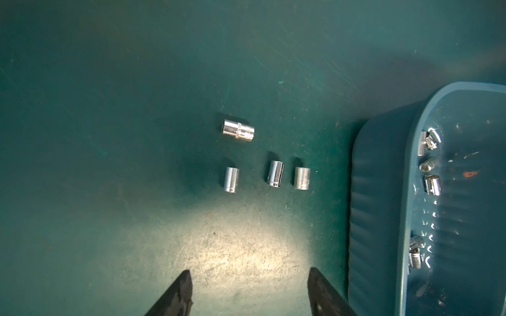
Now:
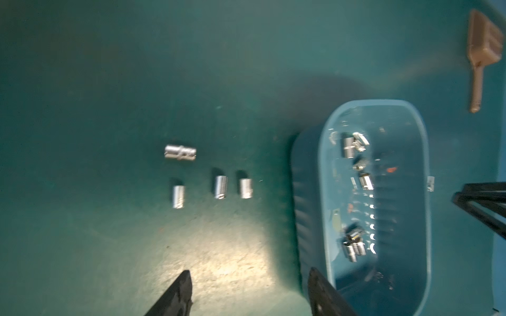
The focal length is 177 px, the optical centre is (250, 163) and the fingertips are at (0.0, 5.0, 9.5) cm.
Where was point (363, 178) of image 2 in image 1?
[429, 181]
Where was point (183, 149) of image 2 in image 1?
[241, 127]
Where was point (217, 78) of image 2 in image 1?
[284, 46]
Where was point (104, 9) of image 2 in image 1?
out of view
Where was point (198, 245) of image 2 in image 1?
[244, 235]
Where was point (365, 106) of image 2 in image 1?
[469, 91]
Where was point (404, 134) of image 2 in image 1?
[500, 131]
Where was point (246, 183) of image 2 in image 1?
[303, 173]
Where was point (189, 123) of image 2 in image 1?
[249, 97]
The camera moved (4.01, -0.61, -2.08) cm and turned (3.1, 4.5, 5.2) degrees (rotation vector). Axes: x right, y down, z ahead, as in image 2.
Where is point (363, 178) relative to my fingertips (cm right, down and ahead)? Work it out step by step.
Same point in image 1: (429, 181)
Lens distortion: small
Without the rotation = (429, 181) rotated by (-3.1, -4.5, -5.2) degrees = (405, 174)
Disparity in x = 405 - 363 = 42 px
Pixels from centre = 405 - 250 = 155 px
Depth = (focal length * move right - pixels from centre * move ahead) / disparity = (177 * 4.01 - 155 * (-2.08)) / 42 = (709.77 - (-322.4)) / 42 = 1032.17 / 42 = 24.6 cm
Right of the camera ~ 15.7 cm
Down from the camera ~ 1.9 cm
Offset = (right, down, depth) - fingertips = (15.7, 1.9, 24.6) - (0.0, 5.0, 9.5) = (15.7, -3.1, 15.1) cm
Between the fingers? no
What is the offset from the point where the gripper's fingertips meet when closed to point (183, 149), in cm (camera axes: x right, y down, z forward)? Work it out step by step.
Same point in image 1: (241, 127)
Lens distortion: small
Without the rotation = (241, 127) rotated by (-3.1, -4.5, -5.2) degrees = (224, 138)
Disparity in x = 224 - 183 = 41 px
Pixels from centre = 224 - 250 = -26 px
Depth = (focal length * move right - pixels from centre * move ahead) / disparity = (177 * 4.01 - (-26) * (-2.08)) / 41 = (709.77 - 54.08) / 41 = 655.69 / 41 = 16.0 cm
Right of the camera = (x - centre x) * depth / focal length = (183 - 250) * 16.0 / 177 = -6.1 cm
Down from the camera = (y - centre y) * depth / focal length = (149 - 163) * 16.0 / 177 = -1.3 cm
Offset = (right, down, depth) - fingertips = (-6.1, -1.3, 16.0) - (0.0, 5.0, 9.5) = (-6.1, -6.3, 6.5) cm
Between the fingers? no
